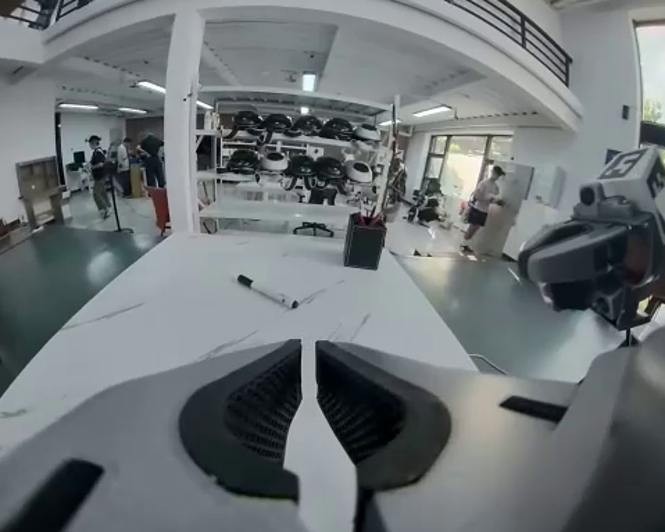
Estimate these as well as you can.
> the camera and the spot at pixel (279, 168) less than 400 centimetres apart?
Yes.
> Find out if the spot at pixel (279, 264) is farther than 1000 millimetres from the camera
No.
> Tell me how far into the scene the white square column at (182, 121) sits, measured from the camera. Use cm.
The depth is 135.0 centimetres.
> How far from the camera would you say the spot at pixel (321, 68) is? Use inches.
That's 106.3 inches.
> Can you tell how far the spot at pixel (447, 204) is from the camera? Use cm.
I'd say 448.8 centimetres.
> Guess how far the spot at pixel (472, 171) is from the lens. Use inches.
About 162.3 inches.
